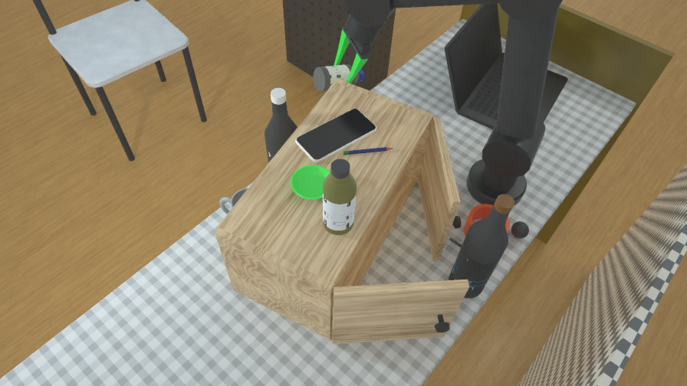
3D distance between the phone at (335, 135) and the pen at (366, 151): 7.5cm.
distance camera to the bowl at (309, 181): 96.1cm.
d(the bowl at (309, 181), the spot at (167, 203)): 137.0cm.
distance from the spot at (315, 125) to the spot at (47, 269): 146.3cm.
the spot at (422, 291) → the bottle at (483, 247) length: 16.2cm.
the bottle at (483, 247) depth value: 92.6cm.
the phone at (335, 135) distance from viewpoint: 103.0cm.
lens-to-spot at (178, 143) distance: 235.2cm.
